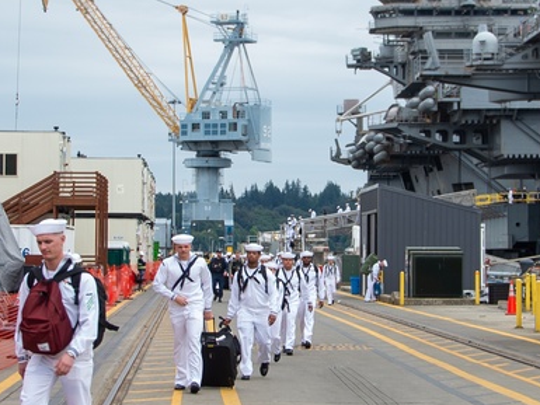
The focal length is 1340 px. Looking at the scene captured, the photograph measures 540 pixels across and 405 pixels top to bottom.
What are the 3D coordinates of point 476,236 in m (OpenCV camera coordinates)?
(8.15, 1.33, 52.38)

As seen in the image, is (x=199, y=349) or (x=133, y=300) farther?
(x=133, y=300)

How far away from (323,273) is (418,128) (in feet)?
128

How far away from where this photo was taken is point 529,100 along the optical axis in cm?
6102

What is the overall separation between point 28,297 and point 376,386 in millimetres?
8781

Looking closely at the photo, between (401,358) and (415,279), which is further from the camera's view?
(415,279)

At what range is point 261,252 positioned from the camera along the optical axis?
1939 centimetres

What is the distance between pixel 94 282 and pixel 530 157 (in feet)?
204

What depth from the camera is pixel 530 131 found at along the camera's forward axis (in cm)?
6937

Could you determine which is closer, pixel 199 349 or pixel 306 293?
pixel 199 349

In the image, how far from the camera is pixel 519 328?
103 ft

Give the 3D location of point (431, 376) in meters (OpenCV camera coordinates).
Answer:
(2.27, 2.44, 18.67)

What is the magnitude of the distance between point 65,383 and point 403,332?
21.3 meters

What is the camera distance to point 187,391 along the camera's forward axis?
1610 centimetres

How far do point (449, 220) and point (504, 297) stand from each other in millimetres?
7103

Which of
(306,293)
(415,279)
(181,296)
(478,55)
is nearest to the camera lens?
(181,296)

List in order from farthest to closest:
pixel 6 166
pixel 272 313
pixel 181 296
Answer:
pixel 6 166, pixel 272 313, pixel 181 296

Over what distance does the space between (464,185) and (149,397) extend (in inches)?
2533

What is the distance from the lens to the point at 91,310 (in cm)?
921

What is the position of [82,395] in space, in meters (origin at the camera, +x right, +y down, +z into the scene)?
(-1.27, 1.31, 9.19)

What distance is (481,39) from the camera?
57566 mm

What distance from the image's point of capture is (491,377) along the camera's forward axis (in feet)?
59.9

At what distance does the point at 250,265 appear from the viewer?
18212 millimetres
